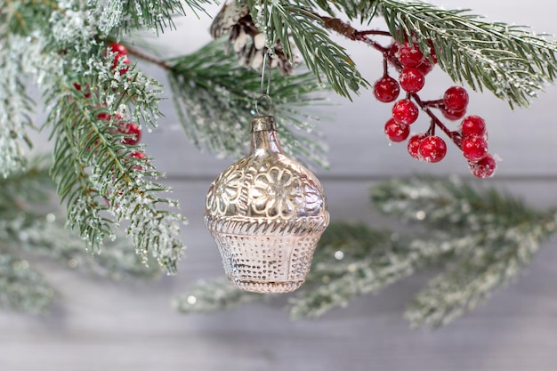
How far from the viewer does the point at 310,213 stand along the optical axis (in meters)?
0.29

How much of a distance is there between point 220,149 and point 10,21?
155 millimetres

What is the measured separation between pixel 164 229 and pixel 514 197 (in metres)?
0.58

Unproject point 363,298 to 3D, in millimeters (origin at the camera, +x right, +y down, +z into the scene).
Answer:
(111, 148, 748)

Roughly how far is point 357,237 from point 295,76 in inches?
13.5

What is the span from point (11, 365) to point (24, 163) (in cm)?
51

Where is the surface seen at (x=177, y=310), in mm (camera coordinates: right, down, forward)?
(-123, 152, 695)

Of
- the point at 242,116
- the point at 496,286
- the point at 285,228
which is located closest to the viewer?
the point at 285,228

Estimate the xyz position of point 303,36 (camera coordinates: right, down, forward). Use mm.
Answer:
(11, -67, 258)

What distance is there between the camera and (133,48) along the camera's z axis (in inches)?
19.1

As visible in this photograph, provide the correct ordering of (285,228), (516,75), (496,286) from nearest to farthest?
1. (516,75)
2. (285,228)
3. (496,286)

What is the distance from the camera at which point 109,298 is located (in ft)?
2.45

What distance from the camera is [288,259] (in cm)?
30

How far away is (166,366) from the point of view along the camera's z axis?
0.74m

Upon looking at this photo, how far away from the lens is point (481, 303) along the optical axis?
2.15ft

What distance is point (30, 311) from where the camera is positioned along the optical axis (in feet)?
2.27

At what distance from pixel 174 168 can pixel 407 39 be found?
516 mm

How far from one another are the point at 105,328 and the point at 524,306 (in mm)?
546

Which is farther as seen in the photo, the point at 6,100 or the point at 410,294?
the point at 410,294

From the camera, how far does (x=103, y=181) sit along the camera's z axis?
0.28 metres

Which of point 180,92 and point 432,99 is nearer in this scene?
point 180,92

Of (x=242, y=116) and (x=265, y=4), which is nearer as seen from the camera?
(x=265, y=4)

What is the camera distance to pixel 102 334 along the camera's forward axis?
29.5 inches
